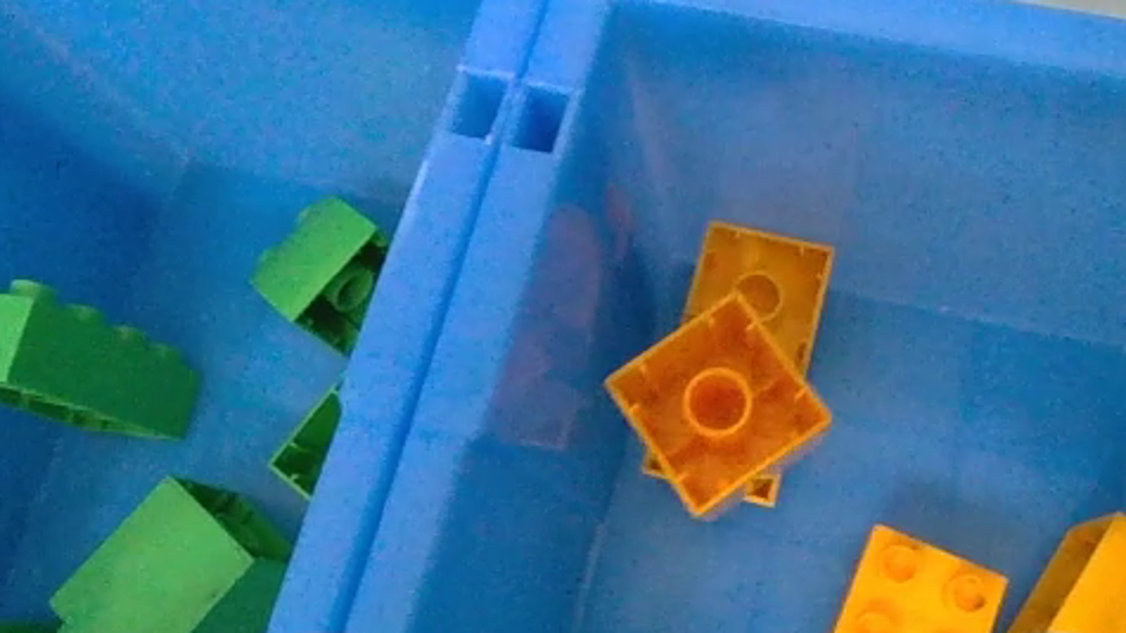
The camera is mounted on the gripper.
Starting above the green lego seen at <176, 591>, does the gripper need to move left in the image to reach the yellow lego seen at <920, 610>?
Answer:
No
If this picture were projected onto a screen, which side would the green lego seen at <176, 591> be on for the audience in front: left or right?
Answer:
Left
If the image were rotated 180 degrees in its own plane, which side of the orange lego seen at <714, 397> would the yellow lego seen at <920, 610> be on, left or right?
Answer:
Left
